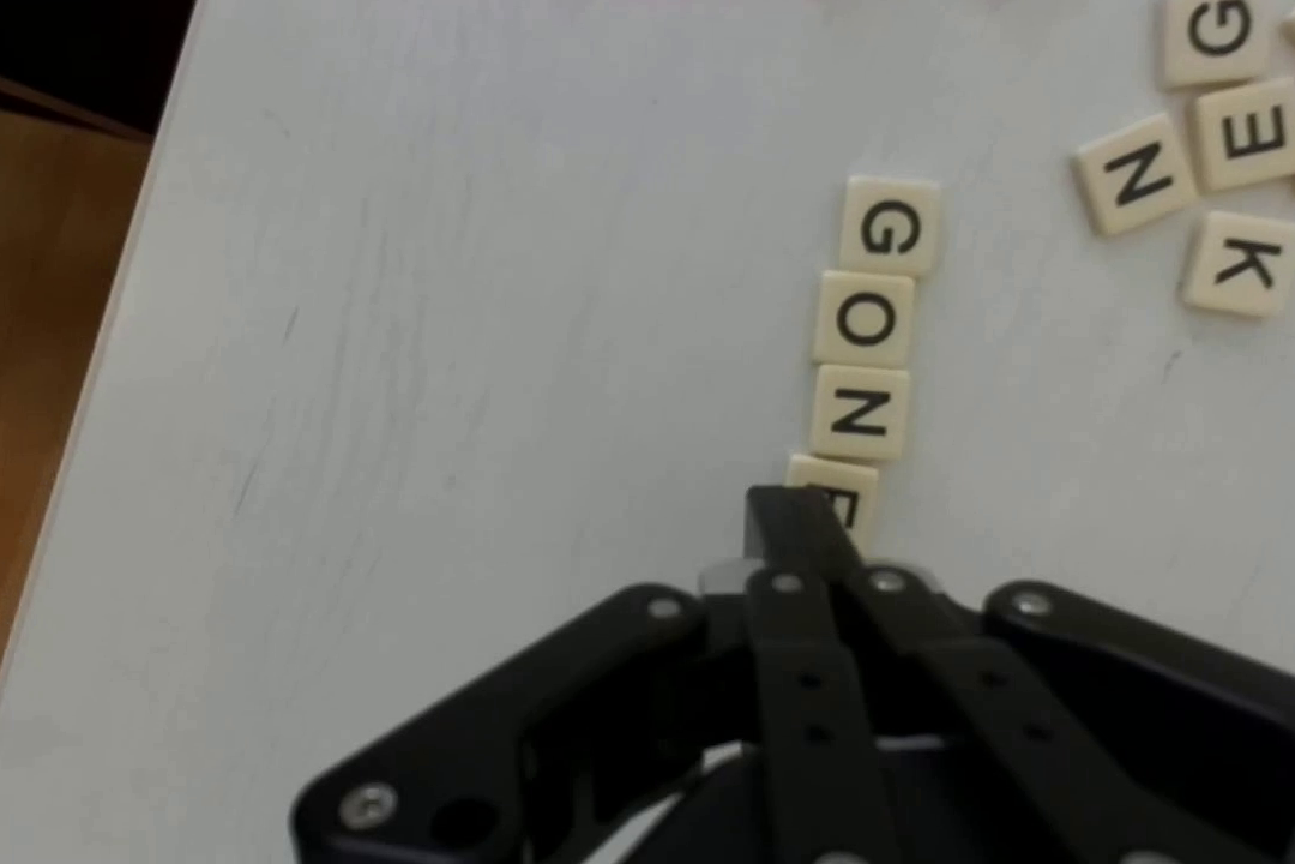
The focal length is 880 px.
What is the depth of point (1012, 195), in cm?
17.8
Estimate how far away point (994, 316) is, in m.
0.181
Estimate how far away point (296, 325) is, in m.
0.185
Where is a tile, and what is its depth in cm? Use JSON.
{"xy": [1132, 166], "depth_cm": 17.4}
